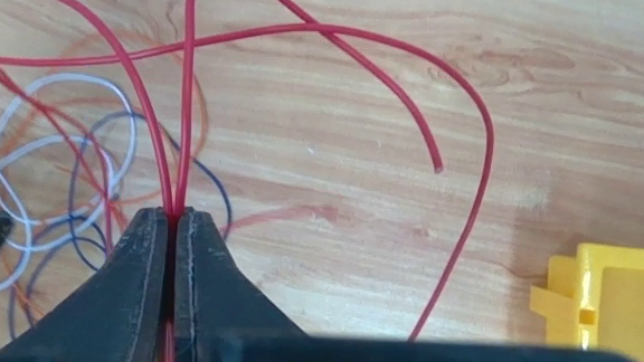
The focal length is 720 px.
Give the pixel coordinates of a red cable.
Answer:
[316,27]

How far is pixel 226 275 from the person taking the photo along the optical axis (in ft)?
0.345

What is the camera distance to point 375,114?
459mm

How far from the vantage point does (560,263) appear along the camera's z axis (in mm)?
435

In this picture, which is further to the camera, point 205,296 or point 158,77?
point 158,77

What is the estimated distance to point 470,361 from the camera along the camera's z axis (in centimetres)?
3.7

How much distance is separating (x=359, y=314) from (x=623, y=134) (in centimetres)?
18.6

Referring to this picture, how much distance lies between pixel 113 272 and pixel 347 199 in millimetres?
355

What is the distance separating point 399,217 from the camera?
1.498 ft

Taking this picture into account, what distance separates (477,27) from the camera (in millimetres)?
463

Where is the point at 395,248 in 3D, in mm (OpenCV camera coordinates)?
(41, 40, 456)

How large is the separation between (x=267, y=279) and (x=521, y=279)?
0.148 m

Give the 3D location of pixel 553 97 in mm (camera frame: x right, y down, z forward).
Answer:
(133, -50, 463)

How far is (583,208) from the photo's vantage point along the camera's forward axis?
46.0 cm

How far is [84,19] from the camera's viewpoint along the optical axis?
457 mm

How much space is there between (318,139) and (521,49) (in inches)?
5.20

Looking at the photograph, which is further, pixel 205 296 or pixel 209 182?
pixel 209 182

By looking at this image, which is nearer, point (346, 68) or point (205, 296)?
point (205, 296)
